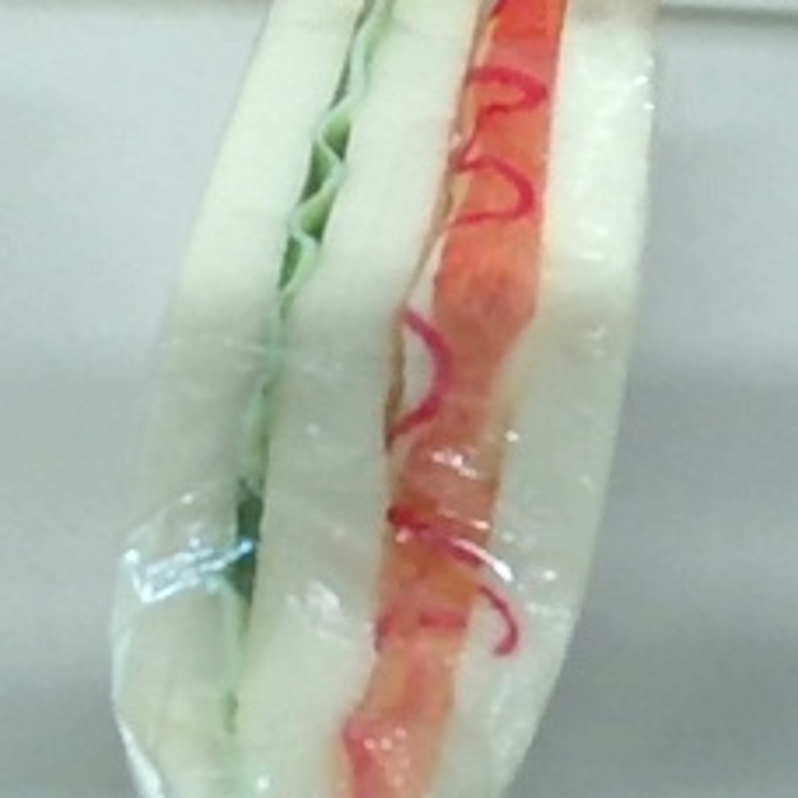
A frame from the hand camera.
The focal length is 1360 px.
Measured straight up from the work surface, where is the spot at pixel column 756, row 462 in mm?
0
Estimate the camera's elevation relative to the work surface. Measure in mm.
277
